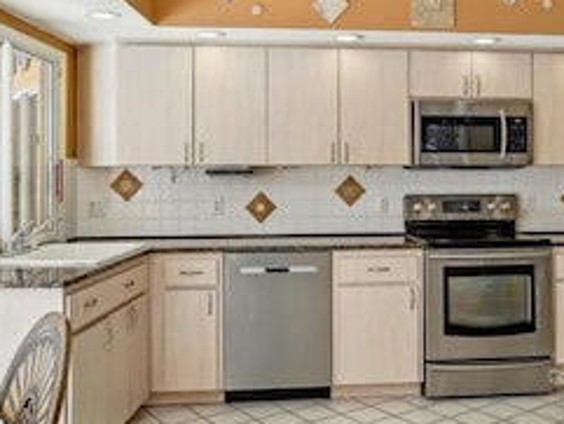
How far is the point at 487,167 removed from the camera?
4.18 meters

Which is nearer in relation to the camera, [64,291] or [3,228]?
[64,291]

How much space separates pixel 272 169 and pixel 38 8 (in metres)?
1.74

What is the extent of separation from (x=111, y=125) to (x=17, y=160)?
2.03 feet

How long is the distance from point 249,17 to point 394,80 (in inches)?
40.0

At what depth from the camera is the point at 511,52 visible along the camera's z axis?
411cm

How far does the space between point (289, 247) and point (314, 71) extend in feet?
3.66

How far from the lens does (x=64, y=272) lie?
2.84 m

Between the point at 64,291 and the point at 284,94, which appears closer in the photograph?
the point at 64,291

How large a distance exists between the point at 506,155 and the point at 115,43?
2520 millimetres

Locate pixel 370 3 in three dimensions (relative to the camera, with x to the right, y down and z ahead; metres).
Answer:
(0.51, -1.18, 3.63)

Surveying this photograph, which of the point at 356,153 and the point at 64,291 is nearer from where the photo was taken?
the point at 64,291

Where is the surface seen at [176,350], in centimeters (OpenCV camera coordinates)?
(-57, 77, 381)

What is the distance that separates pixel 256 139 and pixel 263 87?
321mm

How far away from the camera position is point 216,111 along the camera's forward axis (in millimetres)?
4072

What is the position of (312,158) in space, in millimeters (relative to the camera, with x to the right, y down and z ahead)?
(209, -341, 4086)

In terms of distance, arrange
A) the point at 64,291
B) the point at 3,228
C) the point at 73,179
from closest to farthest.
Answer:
the point at 64,291 < the point at 3,228 < the point at 73,179

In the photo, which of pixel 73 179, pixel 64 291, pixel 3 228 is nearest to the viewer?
pixel 64 291

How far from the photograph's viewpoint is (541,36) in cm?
372

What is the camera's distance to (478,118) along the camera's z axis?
408 centimetres

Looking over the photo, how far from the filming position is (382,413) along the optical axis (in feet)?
11.9

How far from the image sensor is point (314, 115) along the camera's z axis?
408cm

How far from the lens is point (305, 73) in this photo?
4.07 meters
